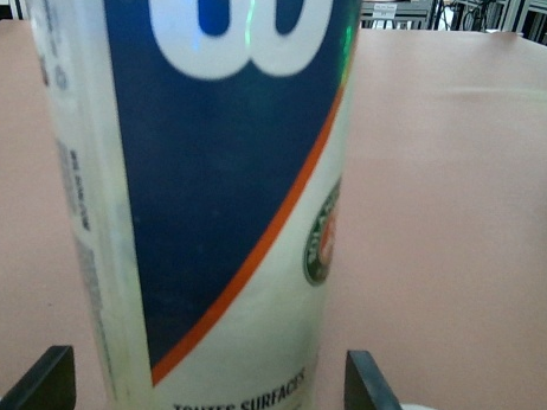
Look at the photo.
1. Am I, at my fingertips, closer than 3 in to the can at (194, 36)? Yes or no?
No.
